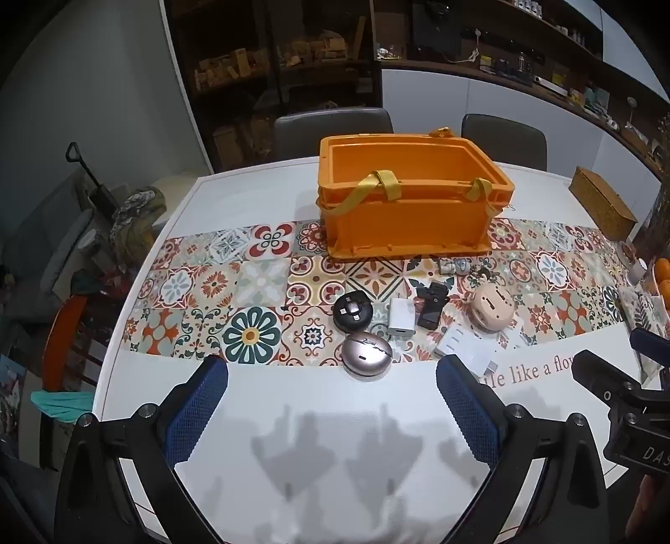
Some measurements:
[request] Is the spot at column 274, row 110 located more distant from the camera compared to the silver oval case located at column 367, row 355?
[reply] yep
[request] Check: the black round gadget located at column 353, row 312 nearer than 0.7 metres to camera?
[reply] yep
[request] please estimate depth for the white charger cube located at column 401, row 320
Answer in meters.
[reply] 0.323 metres
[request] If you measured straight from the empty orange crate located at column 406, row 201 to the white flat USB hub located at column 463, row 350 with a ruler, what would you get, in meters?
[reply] 0.209 metres
